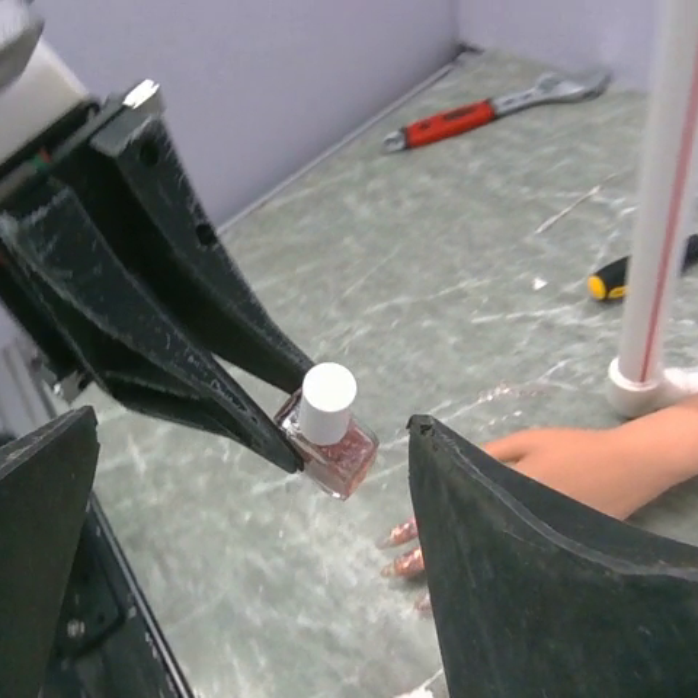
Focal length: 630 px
The white pipe at (691,115) should sit in the middle of the final image. Adding canvas is not allowed, only trimming: which side, right or left?
left
To put a marker next to the small bottle at (332,439) on the side nearest the white pipe at (691,115), should it go on the left or right of the small bottle at (332,439) in the photo?
right
